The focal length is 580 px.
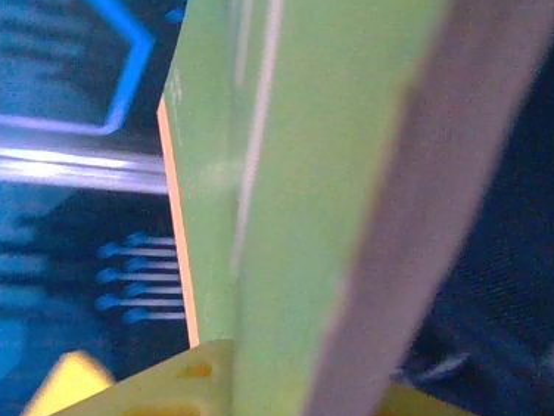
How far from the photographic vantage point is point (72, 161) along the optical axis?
2.693ft

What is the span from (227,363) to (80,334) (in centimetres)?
74.8

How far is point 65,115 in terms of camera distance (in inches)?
28.97

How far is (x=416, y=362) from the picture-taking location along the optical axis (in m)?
0.287

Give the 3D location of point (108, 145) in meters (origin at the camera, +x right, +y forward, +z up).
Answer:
(-0.243, 0.817, 0.090)

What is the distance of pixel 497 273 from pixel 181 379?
17.7 centimetres

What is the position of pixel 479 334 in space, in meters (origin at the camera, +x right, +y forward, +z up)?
(0.078, 0.231, -0.048)

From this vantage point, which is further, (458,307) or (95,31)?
(95,31)

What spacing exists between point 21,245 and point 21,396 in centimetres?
19.2

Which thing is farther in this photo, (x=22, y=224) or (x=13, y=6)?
(x=22, y=224)

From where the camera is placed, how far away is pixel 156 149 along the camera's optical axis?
2.764 ft

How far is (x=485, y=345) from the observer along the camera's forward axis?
230mm

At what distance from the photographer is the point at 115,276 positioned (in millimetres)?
816

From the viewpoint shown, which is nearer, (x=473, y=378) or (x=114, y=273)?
(x=473, y=378)

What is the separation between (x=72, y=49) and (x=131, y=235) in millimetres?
318

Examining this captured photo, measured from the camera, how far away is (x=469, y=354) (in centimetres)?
24.5

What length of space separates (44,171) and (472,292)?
2.324 feet

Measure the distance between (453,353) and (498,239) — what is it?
0.061 meters

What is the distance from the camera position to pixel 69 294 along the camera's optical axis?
0.783 meters

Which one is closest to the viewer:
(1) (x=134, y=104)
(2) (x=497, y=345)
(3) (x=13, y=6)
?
(2) (x=497, y=345)

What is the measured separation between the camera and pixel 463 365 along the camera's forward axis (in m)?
0.256

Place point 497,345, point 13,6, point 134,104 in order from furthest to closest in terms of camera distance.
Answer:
1. point 134,104
2. point 13,6
3. point 497,345

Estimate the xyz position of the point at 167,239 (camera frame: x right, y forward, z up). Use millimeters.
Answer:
(-165, 868, -47)
